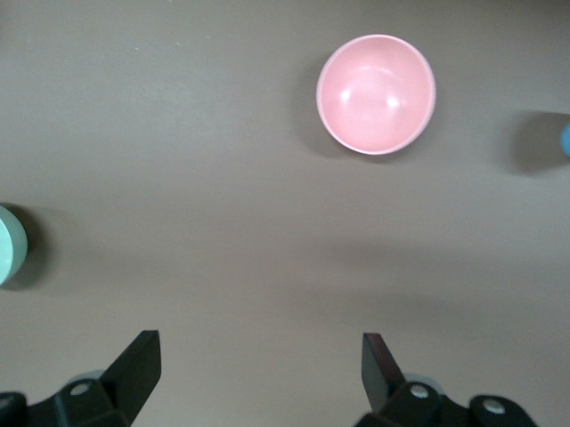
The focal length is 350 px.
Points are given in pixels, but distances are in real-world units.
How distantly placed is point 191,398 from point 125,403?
482 millimetres

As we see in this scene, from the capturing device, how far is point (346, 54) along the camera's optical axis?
408mm

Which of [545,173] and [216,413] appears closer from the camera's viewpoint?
[545,173]

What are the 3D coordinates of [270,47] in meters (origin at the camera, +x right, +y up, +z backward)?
(-0.022, 0.221, -0.453)

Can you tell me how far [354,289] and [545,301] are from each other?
0.873ft

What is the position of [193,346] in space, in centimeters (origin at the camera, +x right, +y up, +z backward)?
(-14.2, -20.0, -52.1)

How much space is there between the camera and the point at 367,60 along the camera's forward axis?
1.390 ft

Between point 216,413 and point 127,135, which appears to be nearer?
point 127,135

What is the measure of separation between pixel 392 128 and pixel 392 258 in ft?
0.583

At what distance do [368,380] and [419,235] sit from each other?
1.224ft

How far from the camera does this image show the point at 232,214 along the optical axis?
0.488 meters

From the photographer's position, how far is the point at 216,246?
496 millimetres

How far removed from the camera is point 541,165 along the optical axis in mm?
454

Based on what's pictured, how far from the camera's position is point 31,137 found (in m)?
0.490

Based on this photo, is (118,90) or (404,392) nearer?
(404,392)

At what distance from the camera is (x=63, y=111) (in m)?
0.483

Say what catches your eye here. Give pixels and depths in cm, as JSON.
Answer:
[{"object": "pink bowl", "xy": [376, 93], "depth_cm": 44.3}, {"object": "green bowl", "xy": [12, 245], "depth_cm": 46.1}]

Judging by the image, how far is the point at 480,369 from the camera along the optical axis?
498 millimetres
